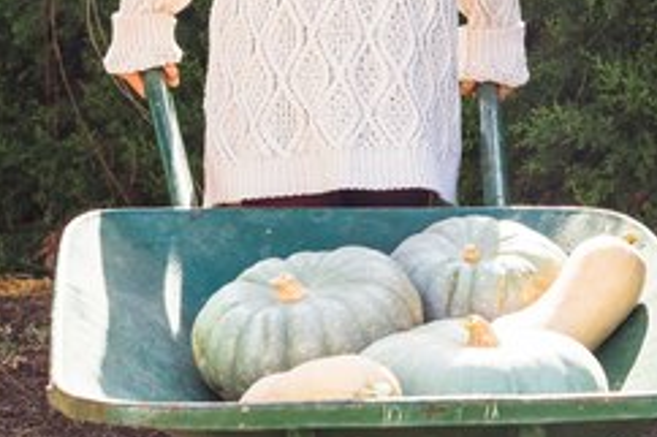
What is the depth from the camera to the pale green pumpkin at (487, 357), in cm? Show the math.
Edge pixels: (369, 359), (594, 356)
Actual size across the line of sight ≈ 27.1 cm
Apparent size = sqrt((594 - 369)^2 + (359 - 356)^2) = 225 px
Focal length ≈ 2300 px
Distance from the camera = focal length * actual size / apparent size = 2300 * 27.1 / 225 = 277.0 cm
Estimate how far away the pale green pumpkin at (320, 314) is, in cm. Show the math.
Edge pixels: (191, 357), (407, 274)
Actual size across the line of sight ≈ 30.1 cm
Apparent size = sqrt((407 - 191)^2 + (357 - 274)^2) = 231 px
Distance from the camera = focal length * actual size / apparent size = 2300 * 30.1 / 231 = 299.7 cm
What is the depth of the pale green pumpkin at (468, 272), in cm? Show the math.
Edge pixels: (392, 255), (565, 256)
Actual size across the line of sight ≈ 23.4 cm
Apparent size = sqrt((565 - 392)^2 + (256 - 255)^2) = 173 px
Distance from the camera = focal length * actual size / apparent size = 2300 * 23.4 / 173 = 311.1 cm
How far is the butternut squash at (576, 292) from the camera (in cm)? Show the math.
Edge pixels: (623, 238), (534, 329)
Actual size across the line of sight ≈ 16.7 cm
Apparent size = sqrt((623 - 534)^2 + (329 - 238)^2) = 127 px
Distance from the camera = focal length * actual size / apparent size = 2300 * 16.7 / 127 = 302.4 cm
